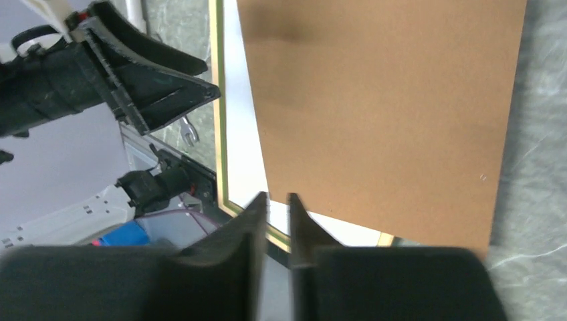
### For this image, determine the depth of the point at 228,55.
Approx. 445 mm.

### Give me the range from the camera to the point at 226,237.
Approx. 86 mm.

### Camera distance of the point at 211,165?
Approx. 603 mm.

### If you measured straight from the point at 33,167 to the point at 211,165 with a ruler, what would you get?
Approx. 450 mm.

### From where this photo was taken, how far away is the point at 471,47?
Approx. 247 mm.

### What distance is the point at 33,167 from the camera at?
Approx. 677 mm.

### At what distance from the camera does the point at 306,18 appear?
Approx. 333 mm.

